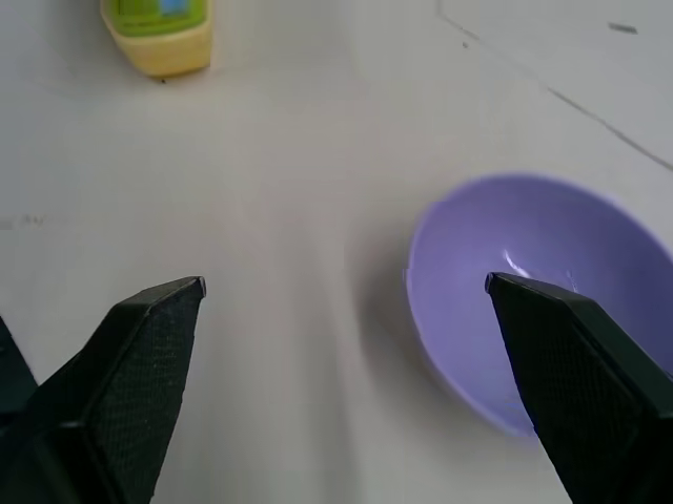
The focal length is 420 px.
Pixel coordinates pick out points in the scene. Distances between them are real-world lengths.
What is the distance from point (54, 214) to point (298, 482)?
19.6 cm

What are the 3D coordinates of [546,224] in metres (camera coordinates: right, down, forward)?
(0.115, -0.015, 0.218)

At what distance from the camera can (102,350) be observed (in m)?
0.065

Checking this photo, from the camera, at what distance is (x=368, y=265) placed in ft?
0.759

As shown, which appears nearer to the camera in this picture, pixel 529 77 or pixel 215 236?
pixel 215 236

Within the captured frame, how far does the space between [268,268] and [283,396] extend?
0.069m

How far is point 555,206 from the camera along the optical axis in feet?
0.697

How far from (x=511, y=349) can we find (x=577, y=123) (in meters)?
0.283

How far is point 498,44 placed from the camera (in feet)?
1.125

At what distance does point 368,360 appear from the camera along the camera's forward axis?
20.5 centimetres

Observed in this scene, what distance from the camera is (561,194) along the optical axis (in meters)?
0.208

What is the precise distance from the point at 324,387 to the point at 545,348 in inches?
5.31

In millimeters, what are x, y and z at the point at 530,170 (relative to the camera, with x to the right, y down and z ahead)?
(136, -55, 280)

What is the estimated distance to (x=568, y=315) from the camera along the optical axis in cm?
7.2

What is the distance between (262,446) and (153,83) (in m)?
0.249

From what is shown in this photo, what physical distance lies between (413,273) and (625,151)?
220 millimetres

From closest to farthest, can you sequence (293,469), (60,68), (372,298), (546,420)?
(546,420) < (293,469) < (372,298) < (60,68)

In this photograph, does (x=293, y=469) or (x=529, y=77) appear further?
(x=529, y=77)

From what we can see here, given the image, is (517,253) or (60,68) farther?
(60,68)

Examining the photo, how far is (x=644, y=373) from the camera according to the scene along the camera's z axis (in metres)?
0.060

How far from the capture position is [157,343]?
0.076m

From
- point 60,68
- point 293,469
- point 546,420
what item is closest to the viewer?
point 546,420

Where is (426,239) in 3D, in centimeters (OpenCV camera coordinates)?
(4.6, -0.6, 19.8)
